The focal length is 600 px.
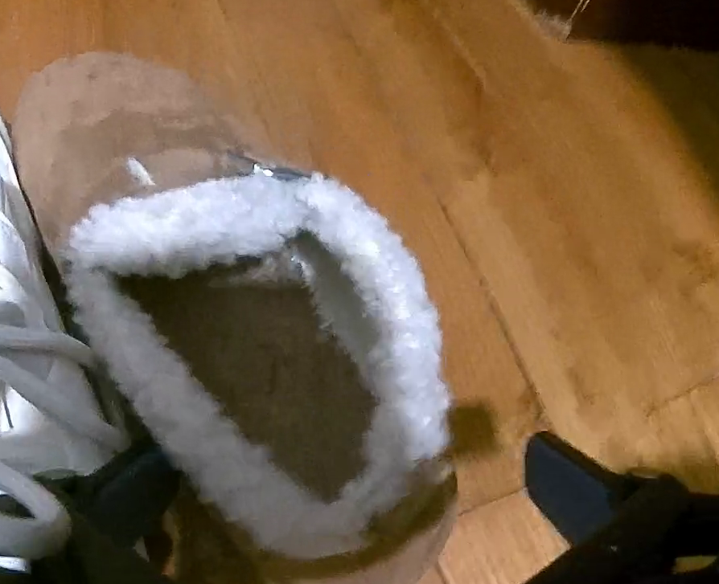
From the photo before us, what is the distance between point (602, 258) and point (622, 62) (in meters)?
0.20

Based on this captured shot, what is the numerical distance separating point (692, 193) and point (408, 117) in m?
0.19

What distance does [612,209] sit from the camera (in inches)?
12.33

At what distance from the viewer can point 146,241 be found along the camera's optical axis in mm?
150

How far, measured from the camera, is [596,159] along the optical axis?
0.33m

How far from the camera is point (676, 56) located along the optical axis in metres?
0.43

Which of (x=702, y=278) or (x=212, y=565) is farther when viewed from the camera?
(x=702, y=278)

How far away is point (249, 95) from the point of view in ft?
0.95

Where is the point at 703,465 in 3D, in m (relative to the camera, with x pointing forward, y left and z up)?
(0.250, -0.167, -0.083)

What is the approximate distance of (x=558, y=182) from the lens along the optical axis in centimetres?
31.2

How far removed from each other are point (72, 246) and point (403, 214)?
0.16m

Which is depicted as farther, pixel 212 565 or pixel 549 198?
pixel 549 198

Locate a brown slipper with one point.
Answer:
(260, 365)

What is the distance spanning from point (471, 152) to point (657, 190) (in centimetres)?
12.5

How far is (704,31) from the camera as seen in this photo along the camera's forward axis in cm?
42.1

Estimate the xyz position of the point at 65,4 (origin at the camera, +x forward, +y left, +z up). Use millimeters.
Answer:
(298, 173, 172)

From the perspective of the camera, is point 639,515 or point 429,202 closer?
point 639,515

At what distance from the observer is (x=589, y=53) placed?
15.20 inches
